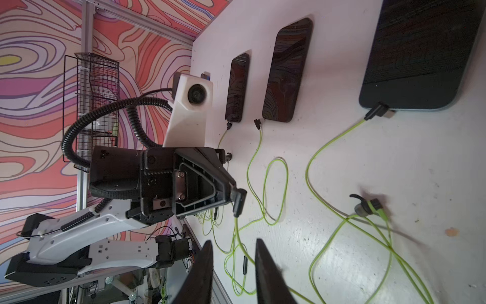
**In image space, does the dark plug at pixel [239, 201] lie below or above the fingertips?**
above

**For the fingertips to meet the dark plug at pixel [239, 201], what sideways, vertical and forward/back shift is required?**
right: 0.2 cm, up: 0.3 cm and forward: 3.3 cm

